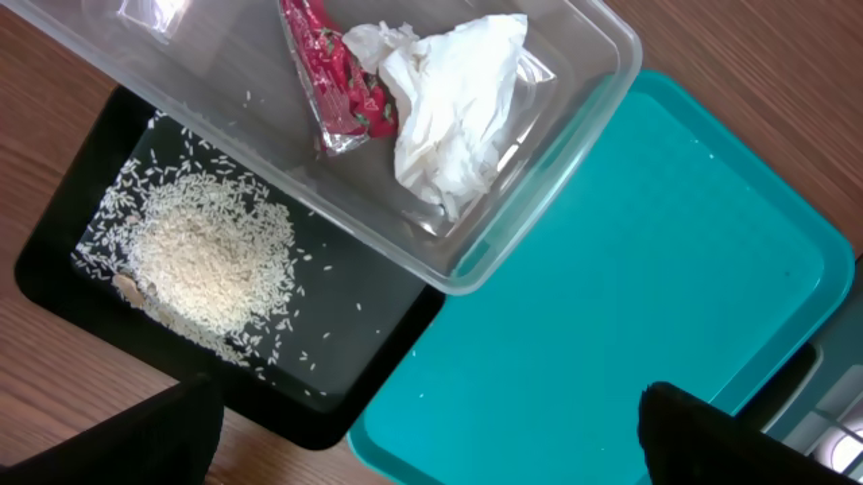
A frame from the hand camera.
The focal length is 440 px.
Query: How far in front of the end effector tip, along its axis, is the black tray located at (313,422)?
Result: Something like 205 mm.
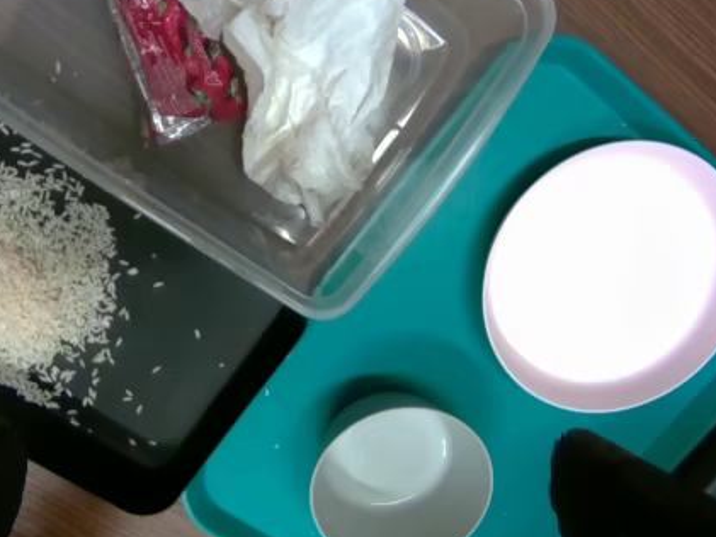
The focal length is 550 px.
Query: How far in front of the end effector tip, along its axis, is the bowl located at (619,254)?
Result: Something like 272 mm.
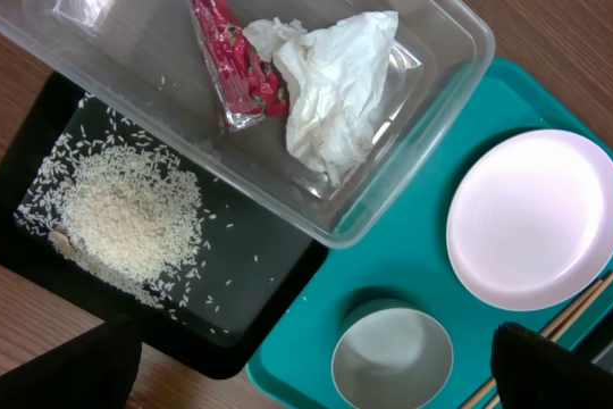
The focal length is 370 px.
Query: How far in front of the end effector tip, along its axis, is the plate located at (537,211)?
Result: Something like 271 mm.
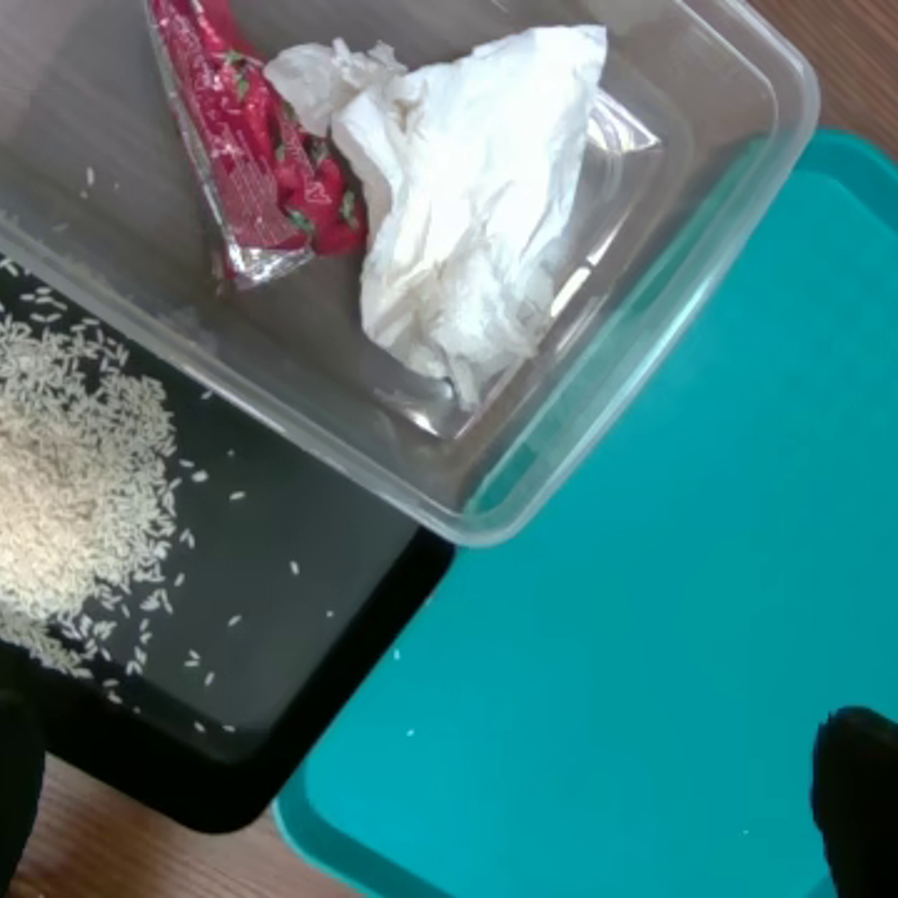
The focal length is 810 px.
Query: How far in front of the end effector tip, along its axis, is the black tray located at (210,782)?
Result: Something like 206 mm.
